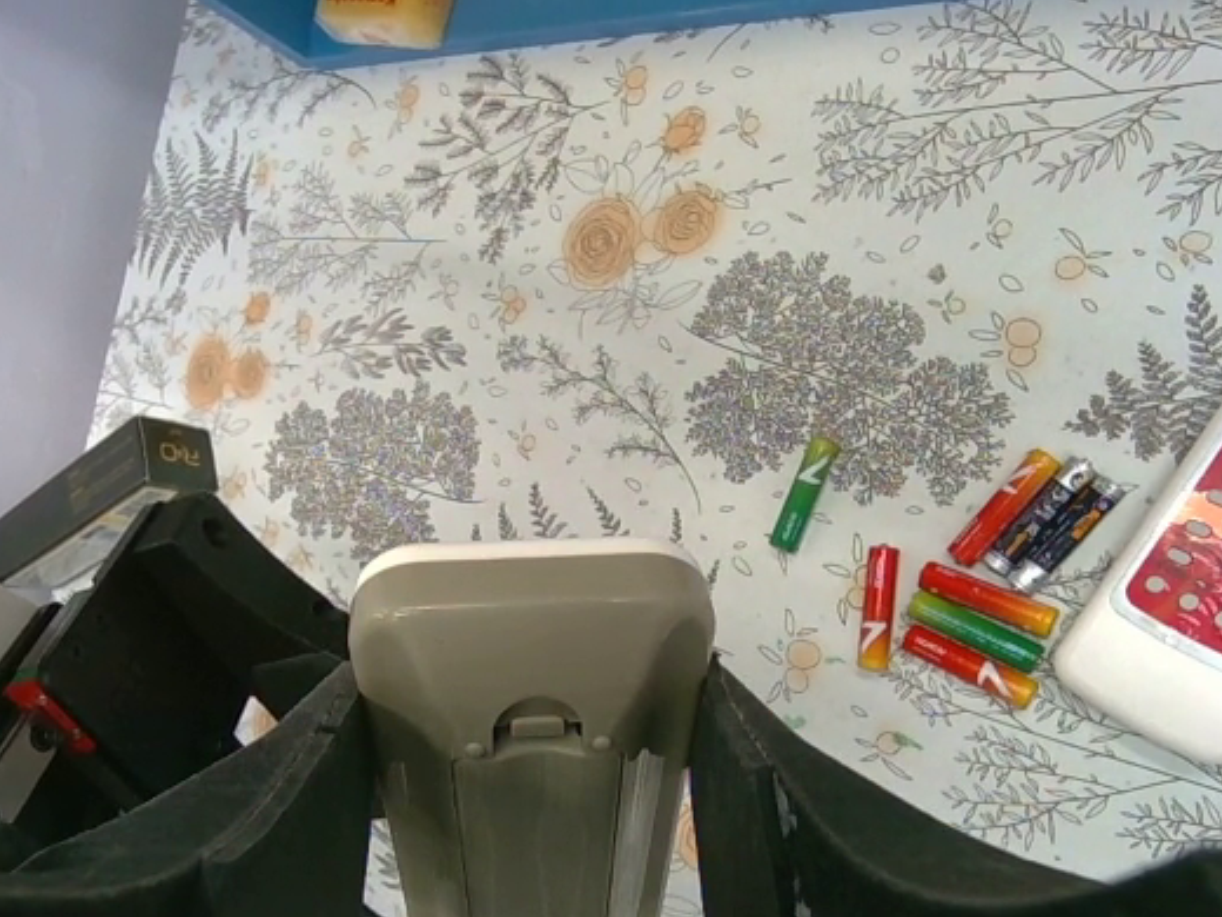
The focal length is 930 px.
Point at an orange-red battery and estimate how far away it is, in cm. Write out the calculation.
Location: (873, 654)
Edge pixels: (872, 671), (884, 547)
Apparent size = sqrt((884 - 872)^2 + (671 - 547)^2) = 125 px
True size: about 4.3 cm
Distance from the camera = focal length * true size / apparent size = 930 * 4.3 / 125 = 32.0 cm
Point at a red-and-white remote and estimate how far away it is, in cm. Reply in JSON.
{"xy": [1183, 647], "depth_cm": 26.2}
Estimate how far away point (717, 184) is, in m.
0.372
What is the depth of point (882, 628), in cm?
31.7
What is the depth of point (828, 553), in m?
0.338
